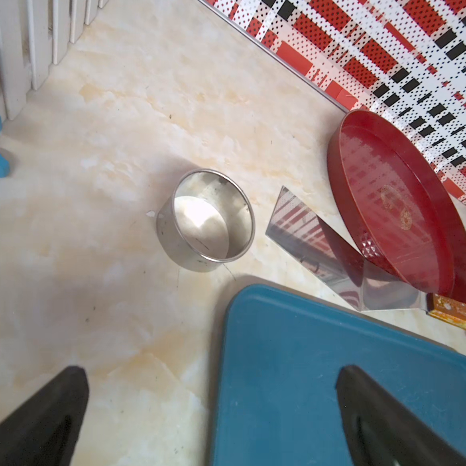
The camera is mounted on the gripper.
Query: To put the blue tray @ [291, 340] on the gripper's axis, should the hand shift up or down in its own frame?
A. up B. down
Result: B
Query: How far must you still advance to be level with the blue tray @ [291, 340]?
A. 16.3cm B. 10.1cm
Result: B
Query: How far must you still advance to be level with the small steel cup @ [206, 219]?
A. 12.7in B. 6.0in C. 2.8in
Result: B
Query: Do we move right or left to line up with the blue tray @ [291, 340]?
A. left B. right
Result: B
